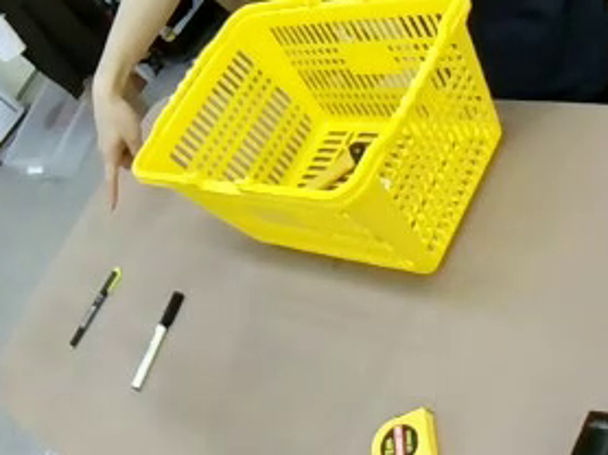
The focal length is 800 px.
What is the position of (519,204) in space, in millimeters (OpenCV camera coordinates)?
(211, -24, 763)

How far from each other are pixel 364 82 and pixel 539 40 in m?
0.206

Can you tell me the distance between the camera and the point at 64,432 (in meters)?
1.036

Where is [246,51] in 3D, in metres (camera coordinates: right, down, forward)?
(-0.068, -0.204, 0.910)

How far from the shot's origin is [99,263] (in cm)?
121.3

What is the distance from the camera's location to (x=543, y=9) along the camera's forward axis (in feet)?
2.781

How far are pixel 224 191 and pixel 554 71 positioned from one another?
16.42 inches

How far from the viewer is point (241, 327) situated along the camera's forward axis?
0.919m

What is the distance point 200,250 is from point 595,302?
1.840 feet

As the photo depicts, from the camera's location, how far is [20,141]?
11.820 feet

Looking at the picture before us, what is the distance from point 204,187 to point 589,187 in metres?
0.372

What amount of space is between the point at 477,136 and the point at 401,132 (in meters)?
0.133

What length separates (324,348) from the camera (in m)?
0.824

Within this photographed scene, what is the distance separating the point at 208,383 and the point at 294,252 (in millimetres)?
182

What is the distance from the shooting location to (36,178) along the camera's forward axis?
331.7 centimetres

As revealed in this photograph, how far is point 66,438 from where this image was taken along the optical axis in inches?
40.49

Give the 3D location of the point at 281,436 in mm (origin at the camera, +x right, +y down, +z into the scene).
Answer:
(-25, 212, 792)

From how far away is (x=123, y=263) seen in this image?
116.4 cm
